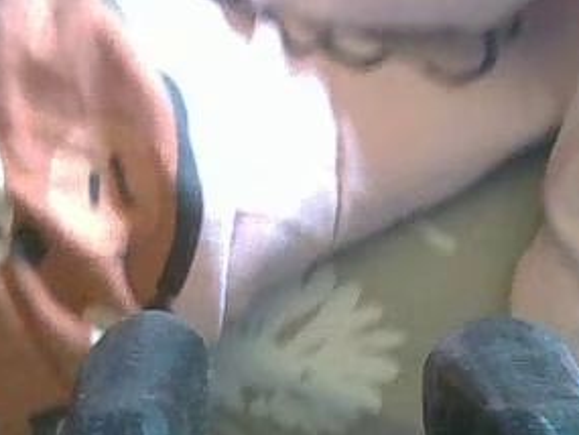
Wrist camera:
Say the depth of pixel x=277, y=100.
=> 0.242 m
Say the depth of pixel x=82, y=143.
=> 0.229 m
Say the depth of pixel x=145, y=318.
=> 0.099 m
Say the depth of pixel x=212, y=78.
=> 0.239 m
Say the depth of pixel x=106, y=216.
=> 0.227 m
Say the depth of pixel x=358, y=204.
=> 0.245 m
